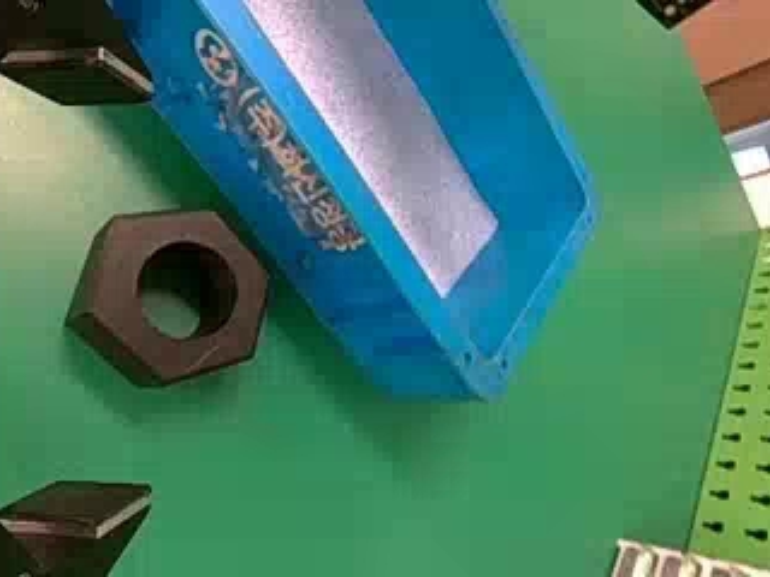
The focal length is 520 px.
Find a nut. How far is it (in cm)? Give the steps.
Pixel: (109, 289)
Endpoints: (166, 212), (166, 383)
Apparent size = 383 - 212 = 171 px
True size ≈ 8.5 cm
Depth = focal length * true size / apparent size = 520 * 8.5 / 171 = 25.8 cm
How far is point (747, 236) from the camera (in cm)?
104.3
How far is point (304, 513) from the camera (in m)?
0.34
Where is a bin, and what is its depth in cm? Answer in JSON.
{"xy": [371, 318], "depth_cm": 33.6}
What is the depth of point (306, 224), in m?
0.33
